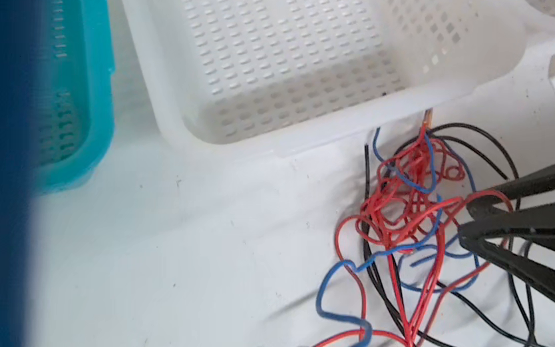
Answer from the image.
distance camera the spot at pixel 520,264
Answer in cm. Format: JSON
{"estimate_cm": 27.0}
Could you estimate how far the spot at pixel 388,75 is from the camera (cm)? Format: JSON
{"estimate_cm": 40.1}
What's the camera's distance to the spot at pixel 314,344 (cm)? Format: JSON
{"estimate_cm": 33.4}
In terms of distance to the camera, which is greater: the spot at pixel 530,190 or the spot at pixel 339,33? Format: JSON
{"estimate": "spot at pixel 339,33"}
